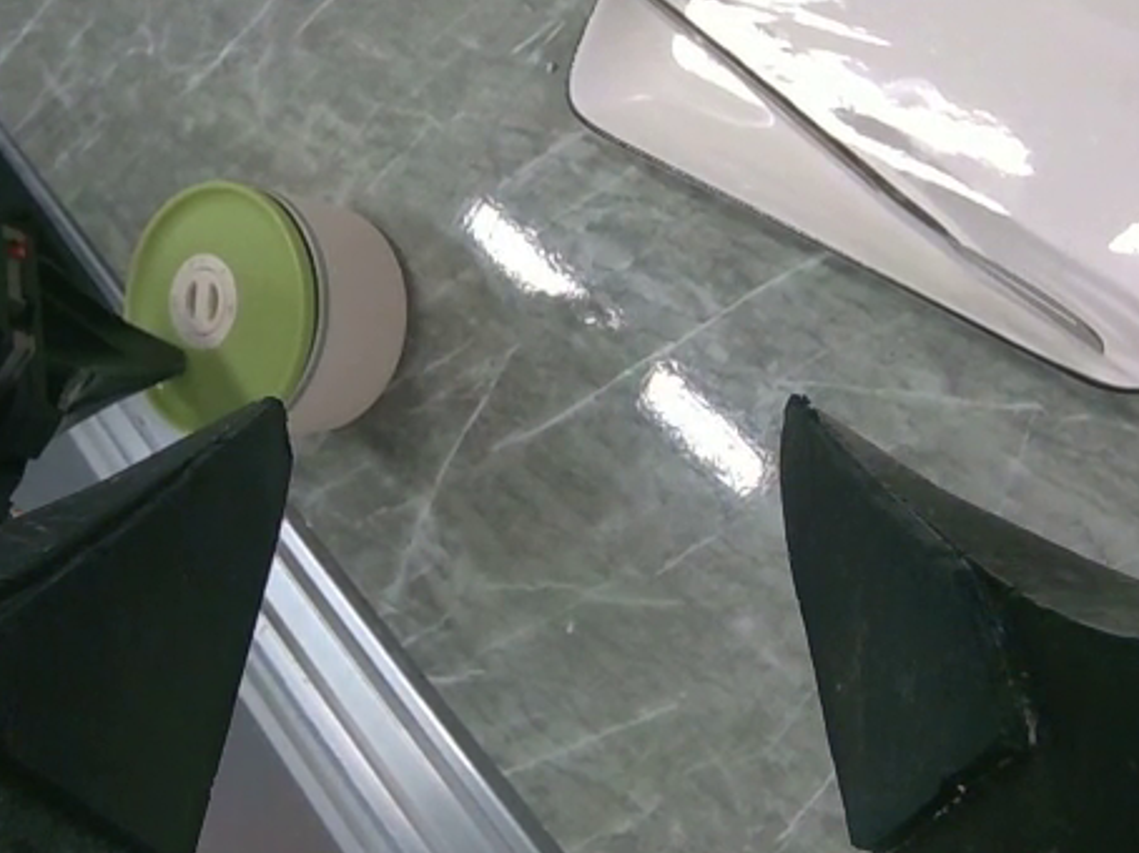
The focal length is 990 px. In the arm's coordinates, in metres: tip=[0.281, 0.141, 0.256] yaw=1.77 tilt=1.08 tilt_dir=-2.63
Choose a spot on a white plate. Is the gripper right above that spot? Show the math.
White plate: pixel (1122, 114)
Where the gripper would land: (893, 423)
Gap right in the image ≈ 0.080 m
Gap up in the image ≈ 0.099 m
Image right, in the arm's axes = (cos(yaw), sin(yaw)) = (cos(1.77), sin(1.77)) = (-0.198, 0.980)
Image up, in the arm's axes = (-sin(yaw), cos(yaw)) = (-0.980, -0.198)
Move = gap right * image right + gap up * image up = 0.080 * (-0.198, 0.980) + 0.099 * (-0.980, -0.198) = (-0.113, 0.059) m
New position = tip + move = (0.281, 0.141) + (-0.113, 0.059) = (0.168, 0.200) m
Distance to move = sqrt((-0.113)^2 + 0.059^2) = 0.127 m
Lined up (within 0.02 m)? 0.127 >= 0.02, so no
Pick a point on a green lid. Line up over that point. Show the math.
Green lid: pixel (224, 272)
Where the gripper would land: (893, 423)
Gap right in the image ≈ -0.271 m
Gap up in the image ≈ 0.067 m
Image right, in the arm's axes = (cos(yaw), sin(yaw)) = (cos(1.77), sin(1.77)) = (-0.198, 0.980)
Image up, in the arm's axes = (-sin(yaw), cos(yaw)) = (-0.980, -0.198)
Move = gap right * image right + gap up * image up = -0.271 * (-0.198, 0.980) + 0.067 * (-0.980, -0.198) = (-0.012, -0.279) m
New position = tip + move = (0.281, 0.141) + (-0.012, -0.279) = (0.269, -0.138) m
Distance to move = sqrt((-0.012)^2 + (-0.279)^2) = 0.279 m
Lined up before moving (within 0.02 m)? 0.279 >= 0.02, so no
